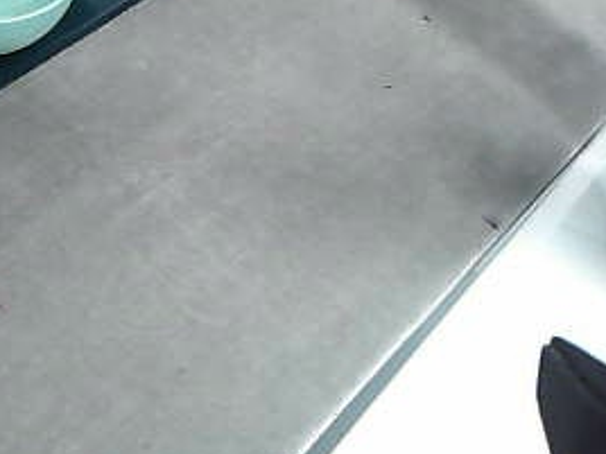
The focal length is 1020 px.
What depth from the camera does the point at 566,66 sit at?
0.699m

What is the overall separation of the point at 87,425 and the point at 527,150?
1.062ft

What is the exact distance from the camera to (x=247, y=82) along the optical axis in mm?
613

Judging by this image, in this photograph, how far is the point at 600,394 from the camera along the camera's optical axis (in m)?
0.111

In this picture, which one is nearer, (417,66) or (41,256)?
(41,256)

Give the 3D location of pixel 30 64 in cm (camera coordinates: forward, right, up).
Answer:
(57.3, -15.6, 9.3)

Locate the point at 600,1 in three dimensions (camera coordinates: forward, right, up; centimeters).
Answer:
(74.8, 21.2, 16.3)

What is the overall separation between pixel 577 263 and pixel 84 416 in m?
0.292

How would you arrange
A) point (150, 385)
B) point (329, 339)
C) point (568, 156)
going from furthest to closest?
point (568, 156), point (329, 339), point (150, 385)

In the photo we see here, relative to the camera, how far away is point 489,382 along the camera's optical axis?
1.781 feet

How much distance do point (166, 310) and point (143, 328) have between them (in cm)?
1.6

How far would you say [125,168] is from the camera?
55.3 centimetres

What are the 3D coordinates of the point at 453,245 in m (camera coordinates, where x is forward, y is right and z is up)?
(0.587, 0.083, -0.009)

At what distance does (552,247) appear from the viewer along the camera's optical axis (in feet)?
1.980

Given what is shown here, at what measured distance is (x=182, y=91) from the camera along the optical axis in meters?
0.595

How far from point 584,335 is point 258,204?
0.612ft

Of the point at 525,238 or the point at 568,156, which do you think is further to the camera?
the point at 568,156

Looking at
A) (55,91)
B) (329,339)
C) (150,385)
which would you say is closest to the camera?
(150,385)

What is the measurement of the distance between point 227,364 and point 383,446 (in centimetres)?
8.3

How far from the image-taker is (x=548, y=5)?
73.0 centimetres

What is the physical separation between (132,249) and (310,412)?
120 millimetres

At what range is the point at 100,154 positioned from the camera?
554 millimetres

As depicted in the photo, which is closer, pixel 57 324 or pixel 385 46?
pixel 57 324
